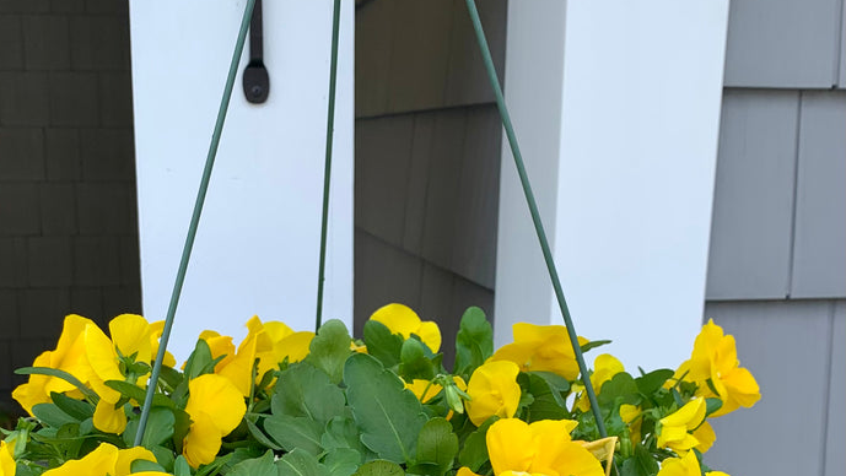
Q: Estimate the real-world distance between the green leaf at (383, 409) and the spot at (125, 398). Report lengths in cm.
A: 13.8 cm
Q: Please report the distance between the lens and the green leaf at (383, 409). Report lengths in cm.
A: 78.0 cm
Q: How far into the scene is the spot at (55, 436), counting from the camera? Report lengths in cm.
A: 81.4 cm
Q: The spot at (634, 470) is how far from the camera? Report lengths in cm.
A: 81.4 cm
Q: how far the spot at (55, 436) from the spot at (634, 470)
Report lengths in cm.
A: 31.1 cm
Q: Please report the distance between the lens and the spot at (125, 398). Report lengths in cm.
A: 80.0 cm
Q: What depth does the camera see the spot at (646, 432) at? Report lengths in cm.
A: 84.5 cm
